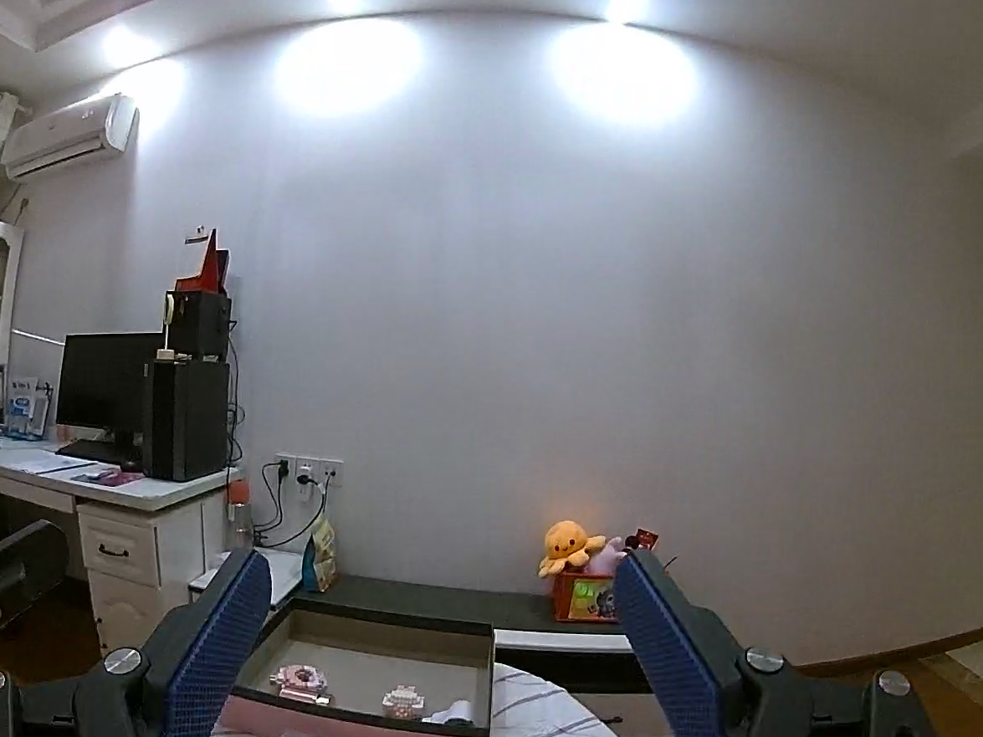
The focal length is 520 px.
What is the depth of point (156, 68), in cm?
173.2
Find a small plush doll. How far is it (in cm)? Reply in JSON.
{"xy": [567, 540], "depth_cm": 144.5}
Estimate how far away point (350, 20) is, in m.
1.628
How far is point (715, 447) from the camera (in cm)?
153.8
